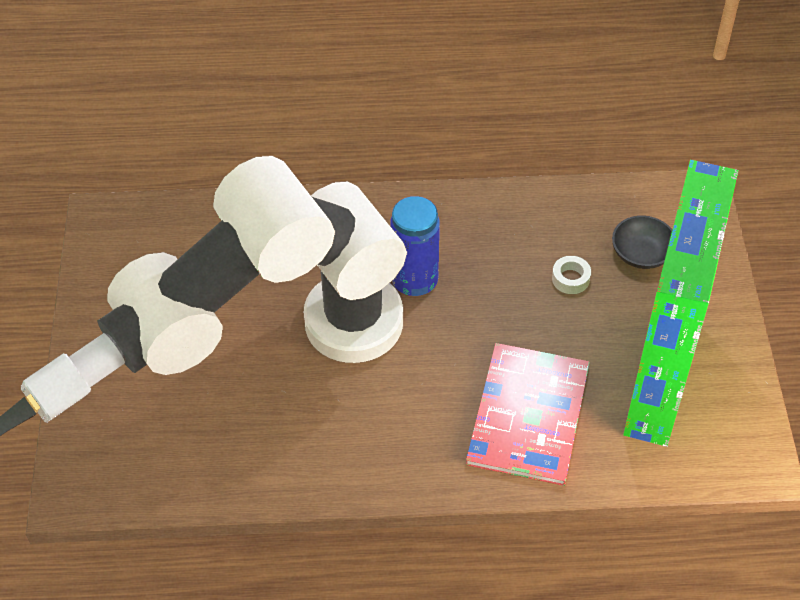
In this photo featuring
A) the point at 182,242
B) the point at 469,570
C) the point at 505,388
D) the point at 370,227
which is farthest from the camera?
the point at 469,570

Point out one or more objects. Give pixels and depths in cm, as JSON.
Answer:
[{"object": "bowl", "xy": [642, 241], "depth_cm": 193.3}, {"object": "book", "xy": [528, 414], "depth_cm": 175.7}]

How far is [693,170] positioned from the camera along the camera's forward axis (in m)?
1.612

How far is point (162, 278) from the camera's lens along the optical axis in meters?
1.631

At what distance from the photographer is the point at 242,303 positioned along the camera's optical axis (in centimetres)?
188.0

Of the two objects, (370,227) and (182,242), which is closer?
(370,227)

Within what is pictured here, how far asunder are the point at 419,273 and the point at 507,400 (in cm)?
21.0

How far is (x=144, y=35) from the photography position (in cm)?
317.3

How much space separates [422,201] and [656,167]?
1.242m

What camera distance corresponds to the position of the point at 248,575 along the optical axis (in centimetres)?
237.1

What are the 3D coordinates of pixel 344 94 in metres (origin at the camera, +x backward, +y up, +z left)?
(-3.055, 0.453, 0.122)

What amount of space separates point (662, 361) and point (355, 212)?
1.333 ft

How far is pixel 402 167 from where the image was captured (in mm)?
2925

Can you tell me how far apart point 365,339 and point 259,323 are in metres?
0.157

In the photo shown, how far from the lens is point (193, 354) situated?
5.454 feet

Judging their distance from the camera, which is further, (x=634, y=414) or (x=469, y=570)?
(x=469, y=570)

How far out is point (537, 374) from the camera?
1793 millimetres

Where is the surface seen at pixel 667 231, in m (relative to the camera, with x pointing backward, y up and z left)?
(-1.921, 0.095, -0.371)
